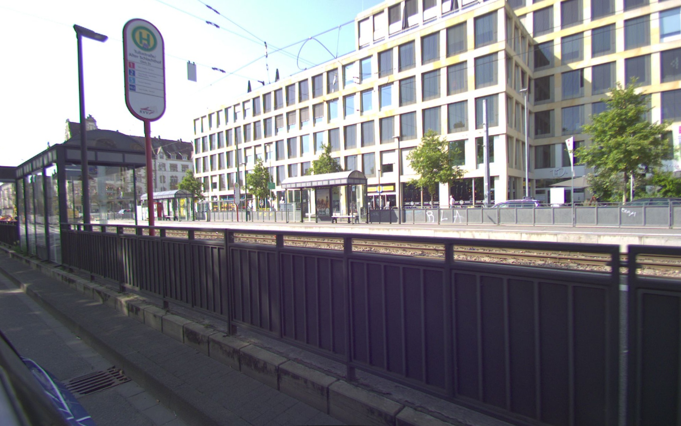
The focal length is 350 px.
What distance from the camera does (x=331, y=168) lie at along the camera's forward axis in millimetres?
38596

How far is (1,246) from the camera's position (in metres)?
13.3

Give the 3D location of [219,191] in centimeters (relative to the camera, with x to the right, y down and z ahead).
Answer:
(-2115, -357, 6466)

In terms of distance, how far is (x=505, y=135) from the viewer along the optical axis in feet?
108

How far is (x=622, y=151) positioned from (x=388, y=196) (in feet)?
75.8

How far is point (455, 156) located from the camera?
29910mm

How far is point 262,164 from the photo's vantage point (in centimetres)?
4647

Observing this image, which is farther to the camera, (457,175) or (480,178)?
(480,178)

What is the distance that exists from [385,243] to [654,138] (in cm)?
1837

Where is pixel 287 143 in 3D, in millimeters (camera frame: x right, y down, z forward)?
(-7069, -9748, 52065)

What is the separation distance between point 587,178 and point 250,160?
4489 centimetres

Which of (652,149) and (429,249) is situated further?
(652,149)

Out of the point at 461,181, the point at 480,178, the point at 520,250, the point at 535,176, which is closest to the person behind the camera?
the point at 520,250

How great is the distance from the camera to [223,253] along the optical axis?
8.36 meters

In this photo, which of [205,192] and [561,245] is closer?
[561,245]

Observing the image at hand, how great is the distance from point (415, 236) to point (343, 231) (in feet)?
12.1

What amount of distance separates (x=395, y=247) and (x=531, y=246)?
4013 millimetres

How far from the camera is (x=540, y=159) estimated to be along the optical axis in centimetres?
4037

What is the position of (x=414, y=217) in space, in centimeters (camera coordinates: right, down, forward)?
(418, 31, 1870)

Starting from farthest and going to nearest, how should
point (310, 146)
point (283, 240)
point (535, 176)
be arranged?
point (310, 146) → point (535, 176) → point (283, 240)

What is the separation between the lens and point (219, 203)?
6461 cm

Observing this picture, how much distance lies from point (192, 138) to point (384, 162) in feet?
148

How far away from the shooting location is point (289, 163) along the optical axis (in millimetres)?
51436
